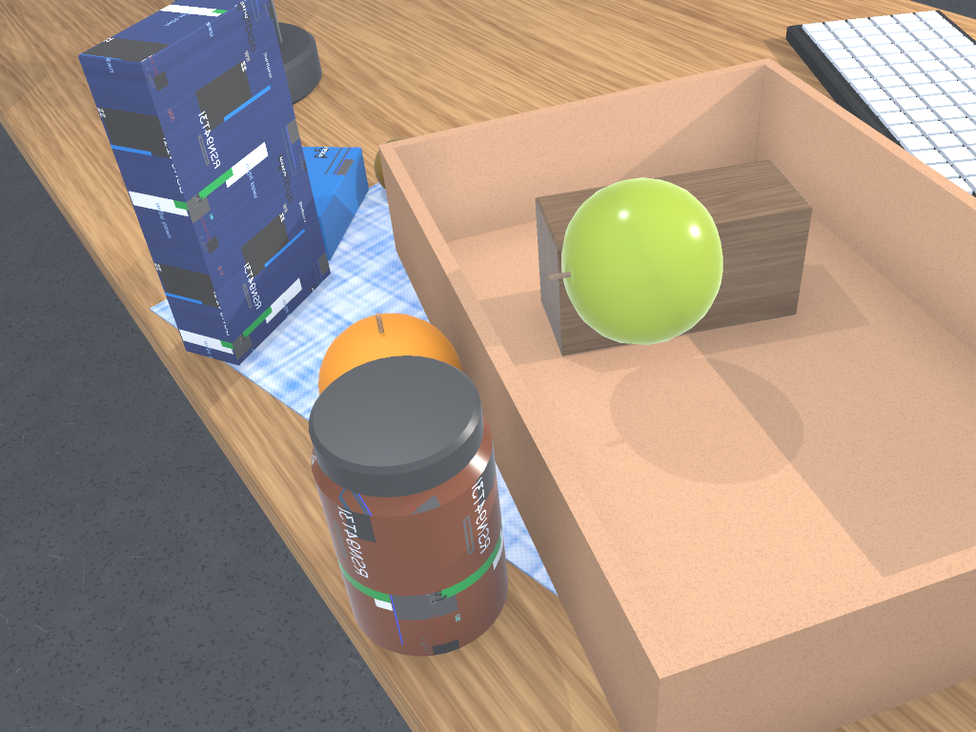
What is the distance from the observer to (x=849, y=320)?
1.721 ft

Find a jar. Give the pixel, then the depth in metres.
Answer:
[412, 502], 0.331 metres

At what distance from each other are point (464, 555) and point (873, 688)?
152 millimetres

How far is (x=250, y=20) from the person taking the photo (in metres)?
0.487

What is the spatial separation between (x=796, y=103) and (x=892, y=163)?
0.094 meters

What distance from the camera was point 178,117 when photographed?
1.500 ft

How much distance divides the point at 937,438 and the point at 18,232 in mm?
2267

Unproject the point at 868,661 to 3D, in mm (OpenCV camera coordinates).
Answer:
(129, 100, 327)

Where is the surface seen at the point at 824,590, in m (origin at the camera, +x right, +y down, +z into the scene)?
(0.138, 0.092, 0.394)

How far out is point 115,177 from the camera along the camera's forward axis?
2.409ft

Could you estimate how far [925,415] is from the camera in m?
0.465

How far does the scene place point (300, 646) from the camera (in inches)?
52.18

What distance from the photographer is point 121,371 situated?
1.828 meters

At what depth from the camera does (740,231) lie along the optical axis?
488mm

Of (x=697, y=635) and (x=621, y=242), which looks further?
(x=621, y=242)

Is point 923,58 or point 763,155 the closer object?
point 763,155

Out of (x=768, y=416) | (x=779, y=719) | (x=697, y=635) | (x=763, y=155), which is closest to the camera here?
(x=779, y=719)

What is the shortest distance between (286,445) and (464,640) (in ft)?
0.521
